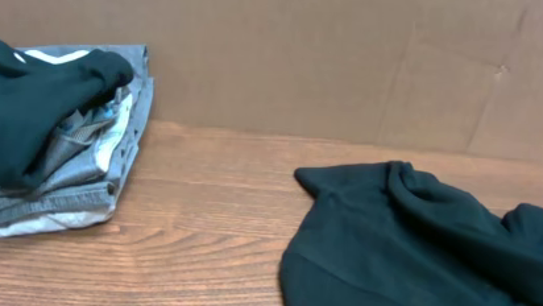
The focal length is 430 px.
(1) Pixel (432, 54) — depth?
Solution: 58.4 centimetres
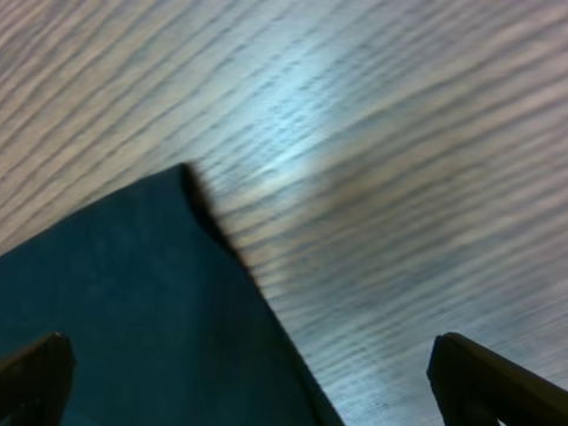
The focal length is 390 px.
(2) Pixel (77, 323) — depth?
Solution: 19.8 centimetres
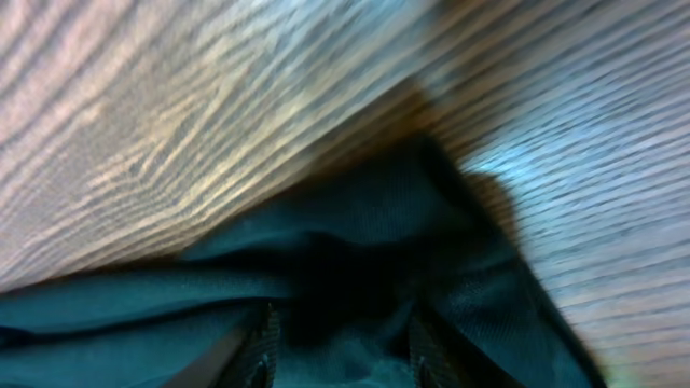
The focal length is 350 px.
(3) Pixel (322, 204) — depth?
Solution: 10.5 centimetres
